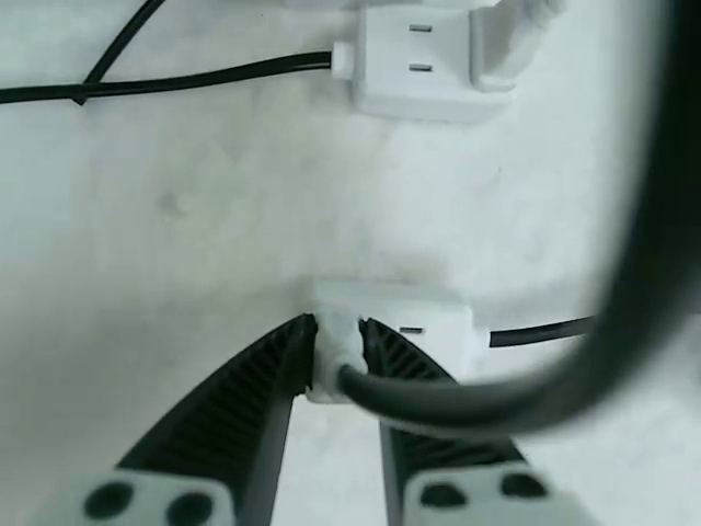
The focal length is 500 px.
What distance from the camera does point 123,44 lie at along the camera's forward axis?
150 mm

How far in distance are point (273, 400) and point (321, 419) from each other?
63mm

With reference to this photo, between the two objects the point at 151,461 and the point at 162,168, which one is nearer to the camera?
the point at 151,461

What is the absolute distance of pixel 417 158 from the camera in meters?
0.16

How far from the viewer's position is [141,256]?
0.510 feet

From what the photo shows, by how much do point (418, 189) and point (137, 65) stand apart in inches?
3.68

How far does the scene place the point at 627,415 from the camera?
0.541ft

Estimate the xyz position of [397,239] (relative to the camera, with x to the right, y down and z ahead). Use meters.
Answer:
(0.017, -0.005, 0.158)

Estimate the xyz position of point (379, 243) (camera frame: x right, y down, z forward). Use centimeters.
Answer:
(1.1, -0.4, 15.8)

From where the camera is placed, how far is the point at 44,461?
160mm

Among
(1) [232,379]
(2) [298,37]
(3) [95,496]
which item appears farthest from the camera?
(2) [298,37]

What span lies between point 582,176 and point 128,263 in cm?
14.4

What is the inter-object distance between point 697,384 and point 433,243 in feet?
0.33

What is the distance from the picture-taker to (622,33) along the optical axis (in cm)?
15.0

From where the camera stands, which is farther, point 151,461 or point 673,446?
point 673,446

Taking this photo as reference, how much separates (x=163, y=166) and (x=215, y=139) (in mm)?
18

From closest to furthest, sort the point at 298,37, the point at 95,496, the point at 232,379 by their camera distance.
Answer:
the point at 95,496, the point at 232,379, the point at 298,37

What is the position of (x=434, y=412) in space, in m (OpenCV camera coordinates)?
(0.017, 0.030, 0.096)

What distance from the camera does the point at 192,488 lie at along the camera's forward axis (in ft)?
0.24

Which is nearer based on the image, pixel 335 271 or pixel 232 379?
pixel 232 379

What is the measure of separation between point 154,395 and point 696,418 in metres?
0.18

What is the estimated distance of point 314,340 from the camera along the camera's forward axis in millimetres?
130

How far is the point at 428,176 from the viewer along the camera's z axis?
0.511 feet
